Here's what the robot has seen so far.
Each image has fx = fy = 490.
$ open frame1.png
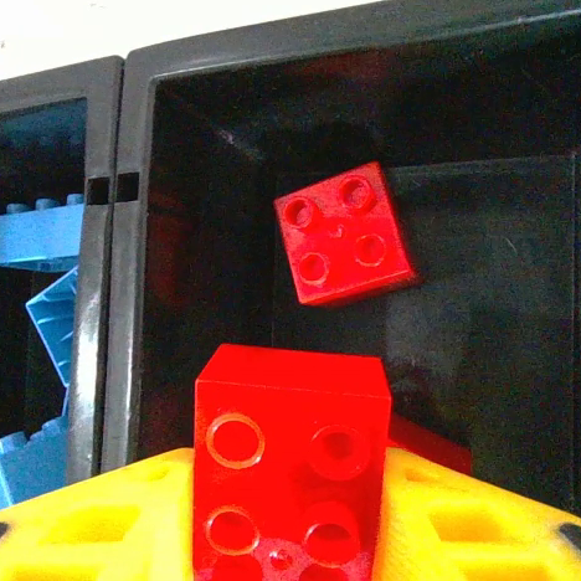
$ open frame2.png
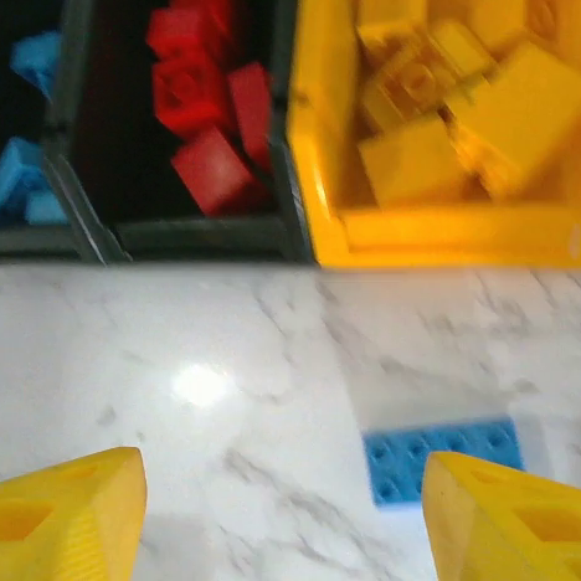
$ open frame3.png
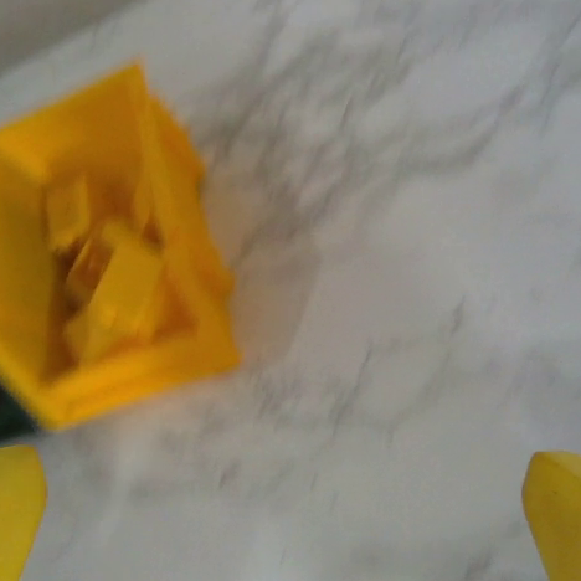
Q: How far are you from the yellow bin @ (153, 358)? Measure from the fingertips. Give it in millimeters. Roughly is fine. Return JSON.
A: {"estimate_mm": 182}
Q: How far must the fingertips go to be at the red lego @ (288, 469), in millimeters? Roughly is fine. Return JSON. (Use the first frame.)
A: {"estimate_mm": 18}
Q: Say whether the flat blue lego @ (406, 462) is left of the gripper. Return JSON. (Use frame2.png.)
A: {"estimate": false}
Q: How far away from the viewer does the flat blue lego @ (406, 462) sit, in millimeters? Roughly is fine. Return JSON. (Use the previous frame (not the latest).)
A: {"estimate_mm": 208}
